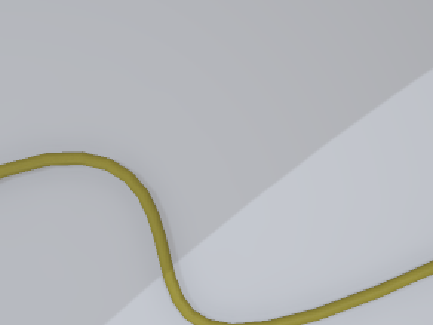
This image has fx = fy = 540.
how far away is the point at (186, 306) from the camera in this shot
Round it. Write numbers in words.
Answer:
twenty-one centimetres
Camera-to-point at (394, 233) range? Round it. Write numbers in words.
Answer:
twenty-two centimetres
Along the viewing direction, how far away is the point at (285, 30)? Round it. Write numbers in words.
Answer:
twenty-three centimetres
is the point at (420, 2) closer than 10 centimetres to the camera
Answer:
no
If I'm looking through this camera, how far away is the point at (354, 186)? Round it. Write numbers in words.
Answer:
twenty-two centimetres
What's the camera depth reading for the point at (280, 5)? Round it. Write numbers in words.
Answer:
twenty-three centimetres
